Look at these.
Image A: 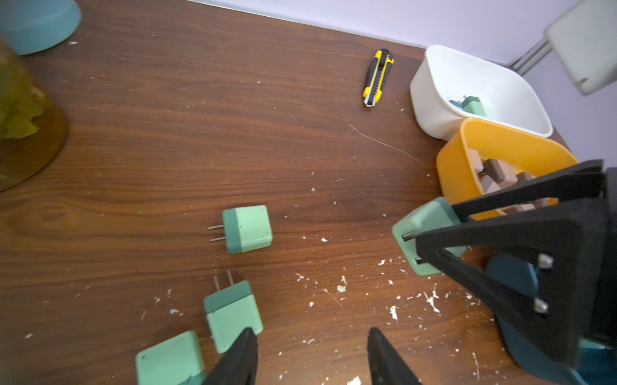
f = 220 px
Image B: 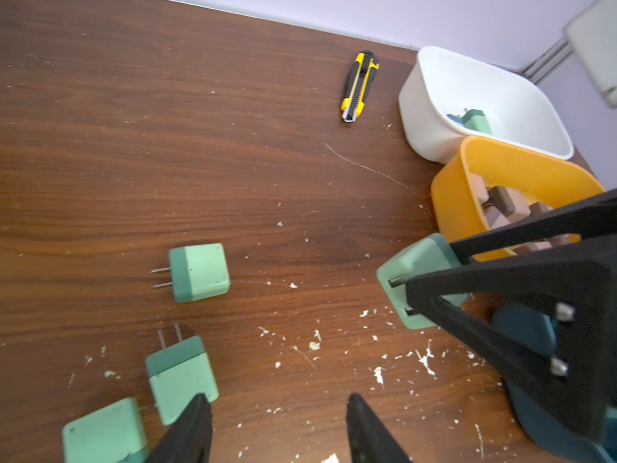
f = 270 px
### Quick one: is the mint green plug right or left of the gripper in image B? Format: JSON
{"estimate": "left"}

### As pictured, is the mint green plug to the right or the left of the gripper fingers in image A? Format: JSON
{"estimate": "left"}

